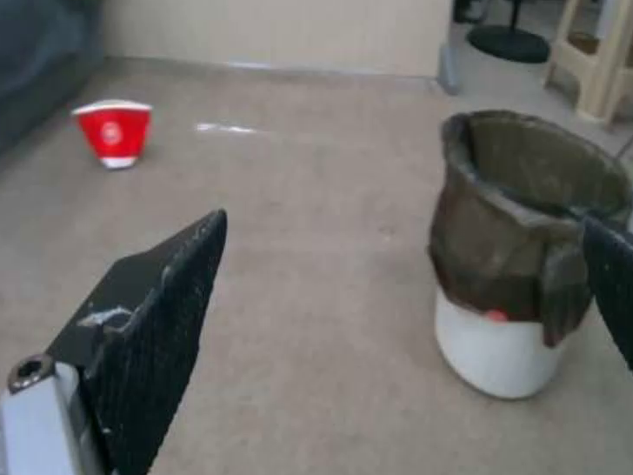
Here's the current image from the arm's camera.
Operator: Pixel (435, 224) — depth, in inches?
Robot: 25.1in
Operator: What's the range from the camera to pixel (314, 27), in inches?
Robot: 59.3in
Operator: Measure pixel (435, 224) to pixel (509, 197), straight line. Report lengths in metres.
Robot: 0.164m
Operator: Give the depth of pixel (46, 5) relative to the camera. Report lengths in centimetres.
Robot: 106.9cm
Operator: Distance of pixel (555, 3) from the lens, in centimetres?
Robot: 292.3cm
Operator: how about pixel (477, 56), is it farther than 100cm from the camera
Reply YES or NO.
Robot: YES
